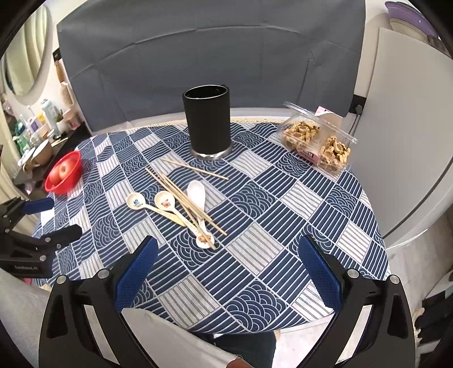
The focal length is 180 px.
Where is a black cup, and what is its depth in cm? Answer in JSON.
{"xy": [206, 104], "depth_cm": 32.1}
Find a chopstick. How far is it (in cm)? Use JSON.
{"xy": [175, 162], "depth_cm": 42.3}
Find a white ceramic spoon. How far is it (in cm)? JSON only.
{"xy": [195, 189], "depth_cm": 35.0}
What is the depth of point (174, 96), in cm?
54.6
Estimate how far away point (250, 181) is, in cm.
37.4
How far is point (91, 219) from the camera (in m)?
0.326
